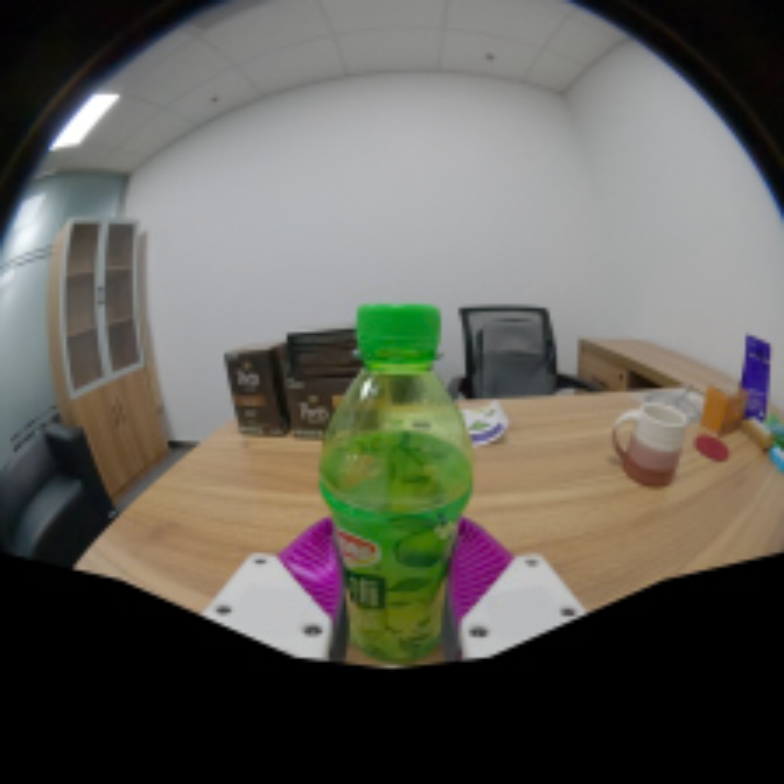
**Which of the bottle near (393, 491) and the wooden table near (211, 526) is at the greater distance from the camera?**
The wooden table.

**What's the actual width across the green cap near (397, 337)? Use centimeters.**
2.4 centimeters.

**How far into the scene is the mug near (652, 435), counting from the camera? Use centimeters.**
24.2 centimeters.

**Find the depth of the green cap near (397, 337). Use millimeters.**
86 millimeters.

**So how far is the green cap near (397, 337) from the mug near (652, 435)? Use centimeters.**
33.3 centimeters.

